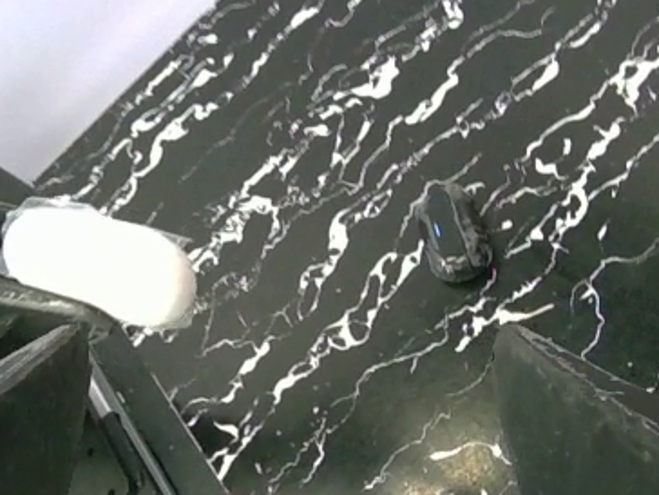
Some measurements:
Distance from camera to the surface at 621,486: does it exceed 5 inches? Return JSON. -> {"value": false}
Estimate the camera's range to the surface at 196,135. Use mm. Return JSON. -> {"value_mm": 638}
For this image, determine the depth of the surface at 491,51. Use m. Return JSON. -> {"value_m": 0.546}
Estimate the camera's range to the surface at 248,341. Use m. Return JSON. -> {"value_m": 0.516}
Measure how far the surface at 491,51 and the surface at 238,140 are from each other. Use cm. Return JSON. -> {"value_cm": 22.0}
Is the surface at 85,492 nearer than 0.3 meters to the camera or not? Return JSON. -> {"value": false}
